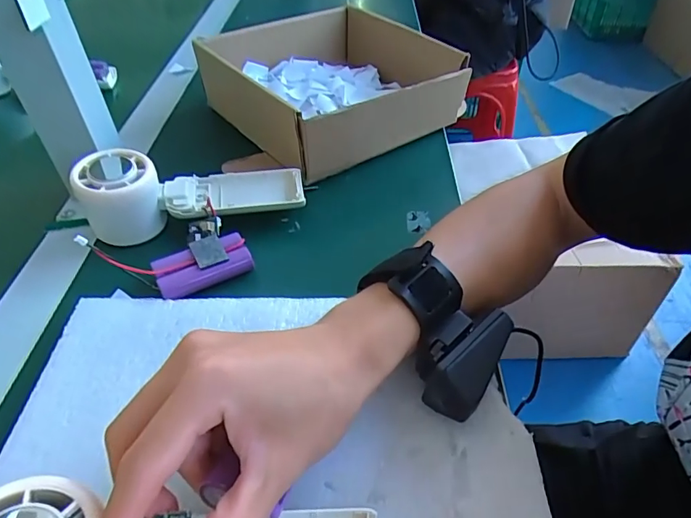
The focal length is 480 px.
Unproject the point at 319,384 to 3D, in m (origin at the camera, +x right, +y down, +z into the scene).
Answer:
(-0.011, 0.055, 0.211)

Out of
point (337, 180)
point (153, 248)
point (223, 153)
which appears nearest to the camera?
point (153, 248)

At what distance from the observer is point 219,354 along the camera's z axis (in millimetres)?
198

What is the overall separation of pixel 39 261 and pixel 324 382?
0.943 feet

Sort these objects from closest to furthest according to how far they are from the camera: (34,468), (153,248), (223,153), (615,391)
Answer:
(34,468) < (153,248) < (223,153) < (615,391)

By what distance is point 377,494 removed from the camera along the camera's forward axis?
246 millimetres

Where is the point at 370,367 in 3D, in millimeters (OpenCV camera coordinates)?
(13, 53, 232)

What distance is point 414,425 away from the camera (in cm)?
27.0

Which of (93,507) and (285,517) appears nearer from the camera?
(93,507)

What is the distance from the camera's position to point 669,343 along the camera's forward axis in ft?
3.930

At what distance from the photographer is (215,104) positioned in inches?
20.89

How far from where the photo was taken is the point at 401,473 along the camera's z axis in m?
0.251

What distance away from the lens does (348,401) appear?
22.0 cm

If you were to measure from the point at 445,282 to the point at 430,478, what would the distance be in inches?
4.08

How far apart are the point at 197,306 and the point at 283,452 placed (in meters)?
0.157

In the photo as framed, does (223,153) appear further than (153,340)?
Yes

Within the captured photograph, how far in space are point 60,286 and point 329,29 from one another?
393mm

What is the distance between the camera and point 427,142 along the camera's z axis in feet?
1.679

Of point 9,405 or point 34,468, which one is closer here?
point 34,468

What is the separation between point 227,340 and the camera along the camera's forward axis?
213 mm

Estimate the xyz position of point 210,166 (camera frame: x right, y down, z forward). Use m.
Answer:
(-0.166, -0.116, 0.615)

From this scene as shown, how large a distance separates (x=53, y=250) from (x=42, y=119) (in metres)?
0.100

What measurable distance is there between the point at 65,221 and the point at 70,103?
0.094m
